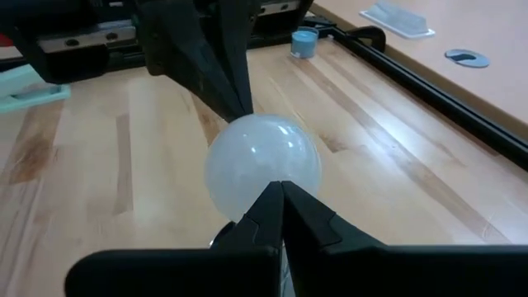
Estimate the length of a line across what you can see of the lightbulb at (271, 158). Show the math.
Physical size ≈ 5.7 cm
Endpoints: (205, 180), (313, 145)
Size in the image = √((313 − 205)² + (180 − 145)²) = 114 px
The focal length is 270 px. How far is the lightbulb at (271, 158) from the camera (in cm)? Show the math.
Depth = focal length × physical size / size in the image = 270 × 5.7 / 114 = 13.5 cm
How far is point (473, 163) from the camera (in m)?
0.32
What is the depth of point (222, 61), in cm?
16.4
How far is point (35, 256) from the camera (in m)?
0.23
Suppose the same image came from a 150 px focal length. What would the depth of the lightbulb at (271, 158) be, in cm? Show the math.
Depth = focal length × physical size / size in the image = 150 × 5.7 / 114 = 7.5 cm
